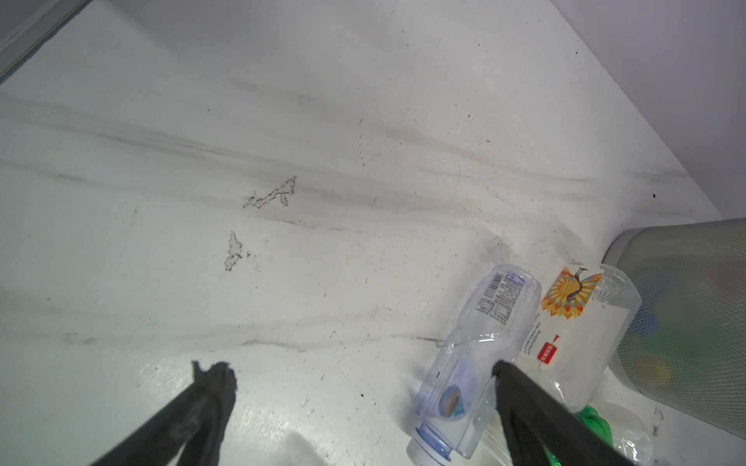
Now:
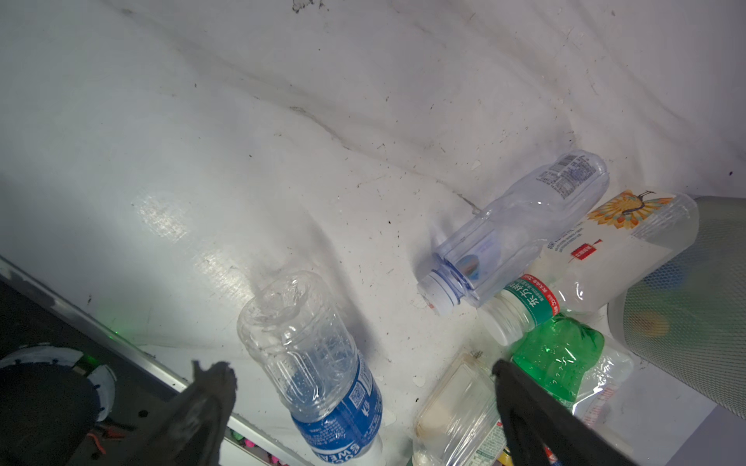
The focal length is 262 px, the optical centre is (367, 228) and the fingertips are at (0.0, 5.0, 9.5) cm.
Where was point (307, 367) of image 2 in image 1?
out of view
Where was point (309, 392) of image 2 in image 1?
out of view
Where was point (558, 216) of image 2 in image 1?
[506, 341]
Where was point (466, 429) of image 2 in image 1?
out of view
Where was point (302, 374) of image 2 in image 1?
out of view
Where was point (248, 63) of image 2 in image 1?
[198, 328]
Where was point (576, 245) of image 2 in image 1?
[539, 345]
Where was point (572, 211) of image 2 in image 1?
[518, 328]
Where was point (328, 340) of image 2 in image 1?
out of view
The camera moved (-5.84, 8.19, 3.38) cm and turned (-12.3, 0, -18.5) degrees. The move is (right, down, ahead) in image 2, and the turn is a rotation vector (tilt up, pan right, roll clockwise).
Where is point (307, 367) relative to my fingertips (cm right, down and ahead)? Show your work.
Match in image 1: out of view, so can't triangulate
Estimated depth ≈ 16.1 cm
Right of the camera ≈ -3.7 cm
Down from the camera ≈ 8.0 cm
Offset = (right, down, depth) - fingertips = (-3.7, 8.0, 16.1) - (0.0, 5.0, 9.5) = (-3.7, 3.0, 6.6) cm
Would closing now pinch that exact spot? no
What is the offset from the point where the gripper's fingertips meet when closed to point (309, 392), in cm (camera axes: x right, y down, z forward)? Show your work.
Match in image 1: out of view, so can't triangulate
Estimated depth ≈ 16.5 cm
Right of the camera ≈ -3.6 cm
Down from the camera ≈ 9.7 cm
Offset = (right, down, depth) - fingertips = (-3.6, 9.7, 16.5) - (0.0, 5.0, 9.5) = (-3.6, 4.7, 7.0) cm
Would closing now pinch that exact spot? no
